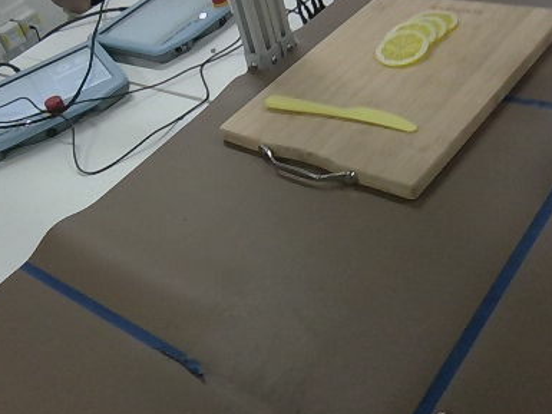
Depth check: which is nearer the camera, the spot at <469, 383> or the spot at <549, 26>?
A. the spot at <549, 26> B. the spot at <469, 383>

B.

Judging from the image, how far is the spot at <26, 265> from the spot at <427, 96>?
A. 152.0 cm B. 22.8 cm C. 42.9 cm D. 80.7 cm

C.

Guess how far the spot at <26, 265> is from the lens.
A. 32.4 cm B. 63.9 cm

B.

Could you estimate how far the spot at <251, 351> is from the camera?
A. 51.1 cm B. 78.2 cm

A.

Tell me which of the spot at <267, 36> and the spot at <433, 317> is more distant from the lens.
A. the spot at <267, 36> B. the spot at <433, 317>

A.

distance from camera to the spot at <427, 96>?
A. 127.2 cm B. 241.3 cm C. 67.0 cm

C.

